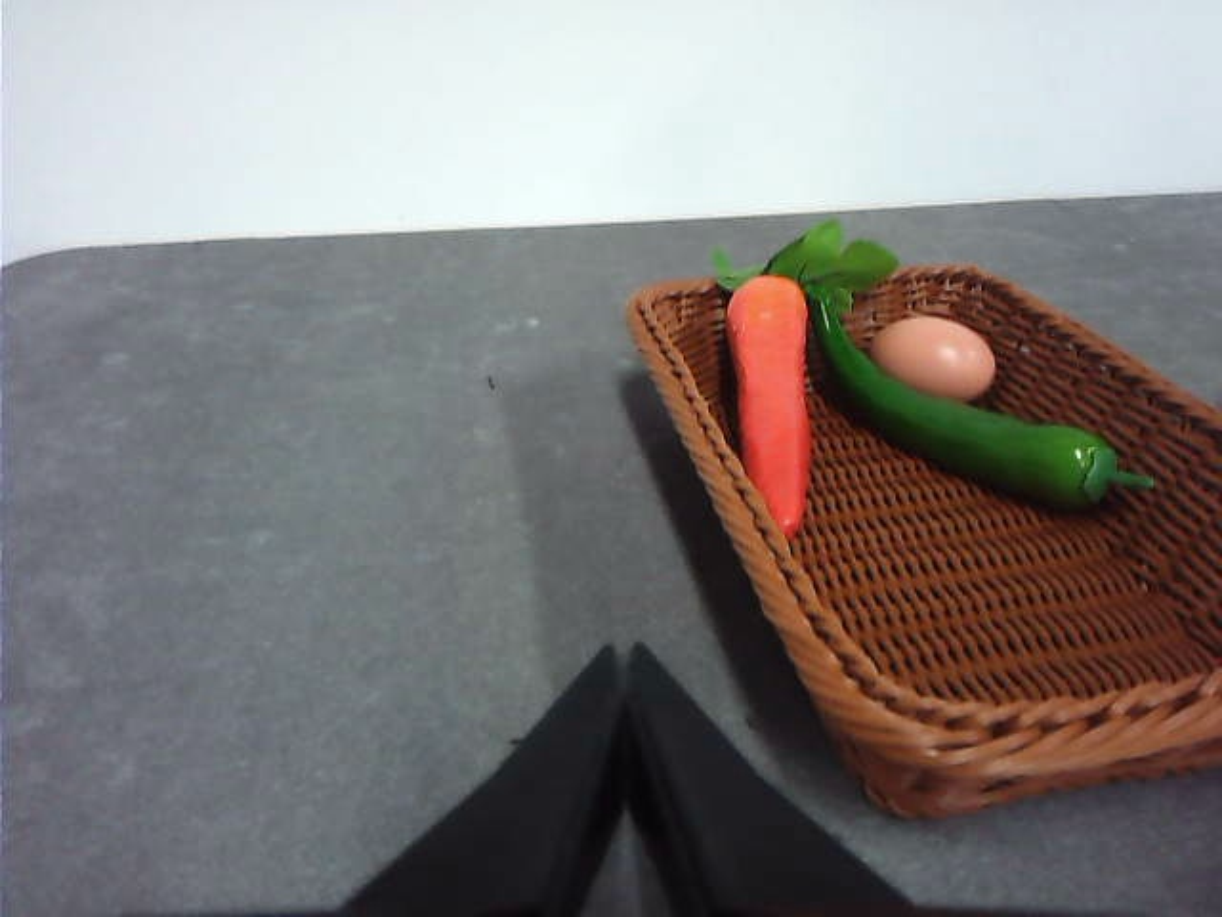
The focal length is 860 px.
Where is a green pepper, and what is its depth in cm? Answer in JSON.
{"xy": [1054, 467], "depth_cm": 33.6}
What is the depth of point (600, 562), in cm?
35.3
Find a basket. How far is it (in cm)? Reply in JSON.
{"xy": [995, 648], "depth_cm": 29.4}
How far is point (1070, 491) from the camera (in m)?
0.34
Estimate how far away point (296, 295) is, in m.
0.61
